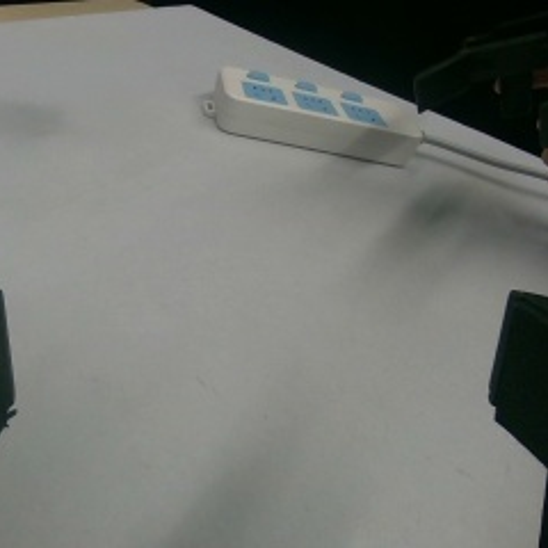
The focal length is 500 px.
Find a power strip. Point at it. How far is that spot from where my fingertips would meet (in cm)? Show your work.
Where the fingertips would meet: pixel (248, 307), depth ~ 11.4 cm
Power strip: pixel (268, 108), depth ~ 36.6 cm
Forward = object depth - fingertip depth = 36.6 - 11.4 = 25.2 cm
Right of the fingertips ~ 3.6 cm
Down from the fingertips ~ -13.0 cm
Distance = sqrt(forward**2 + right**2 + down**2) = sqrt(25.2**2 + 3.6**2 + (-13.0)**2) = 28.6 cm
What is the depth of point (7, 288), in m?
0.21
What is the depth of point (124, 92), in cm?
38.9
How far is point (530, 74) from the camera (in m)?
0.31
